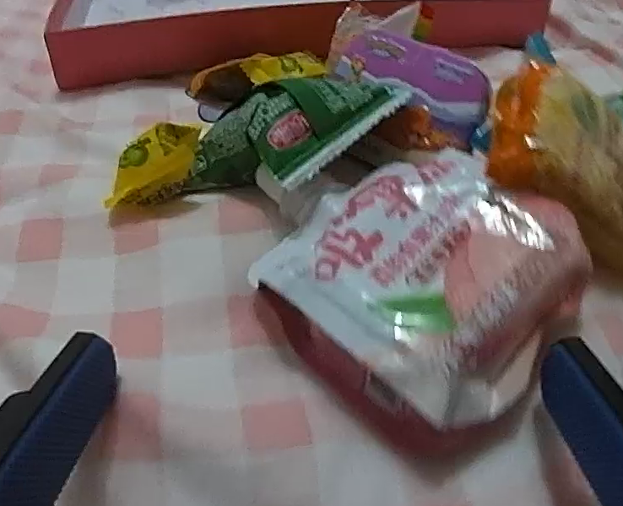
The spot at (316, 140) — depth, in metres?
Roughly 0.150 m.

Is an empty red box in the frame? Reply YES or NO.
YES.

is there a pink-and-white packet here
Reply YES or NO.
YES.

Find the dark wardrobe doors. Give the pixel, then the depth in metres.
This photo doesn't show any dark wardrobe doors.

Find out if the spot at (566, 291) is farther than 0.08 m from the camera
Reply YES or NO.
YES.

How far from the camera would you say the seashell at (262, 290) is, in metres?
I'd need a view that shows the seashell, and this one doesn't.

